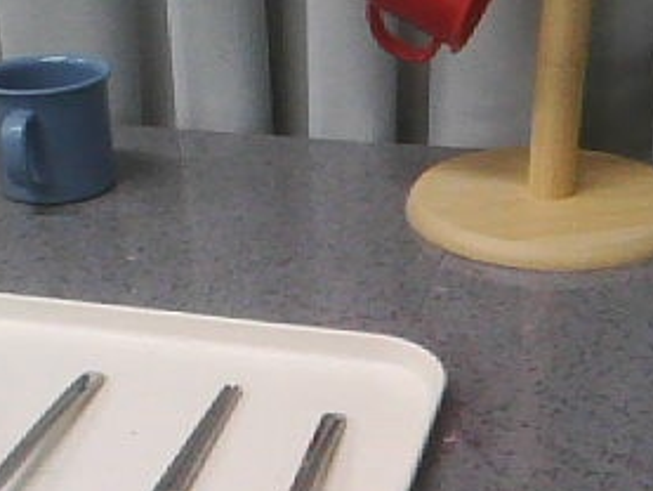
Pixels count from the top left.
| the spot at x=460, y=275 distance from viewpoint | 568 millimeters |
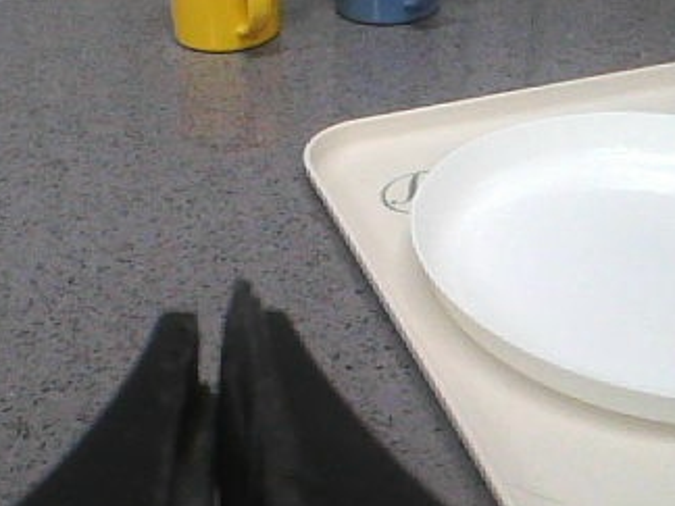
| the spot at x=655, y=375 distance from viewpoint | 357 millimeters |
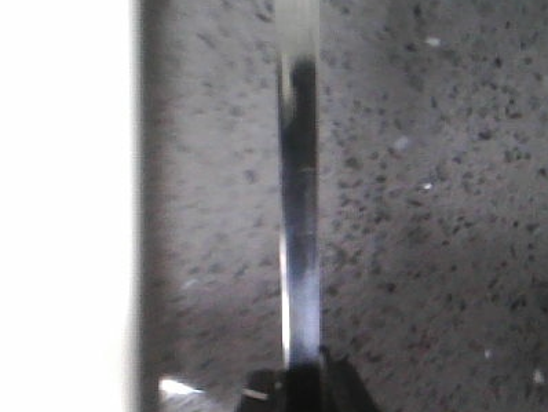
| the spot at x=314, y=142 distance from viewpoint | 117 millimeters |
